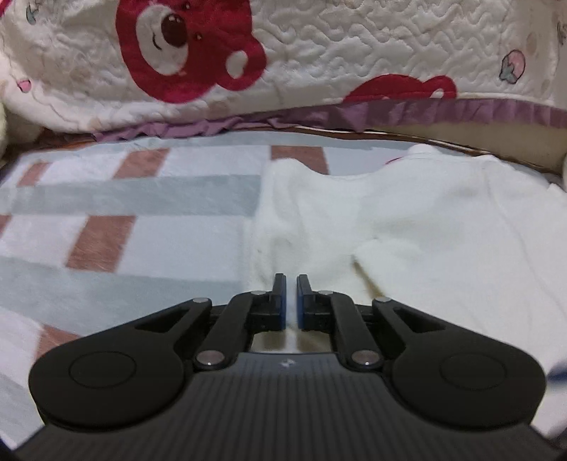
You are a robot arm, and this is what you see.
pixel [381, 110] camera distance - 36.2cm
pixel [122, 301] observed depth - 17.7cm
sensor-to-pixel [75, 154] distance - 32.7cm
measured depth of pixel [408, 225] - 18.0cm
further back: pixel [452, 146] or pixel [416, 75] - pixel [452, 146]
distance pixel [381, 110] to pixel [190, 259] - 33.6cm
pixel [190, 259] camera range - 21.3cm
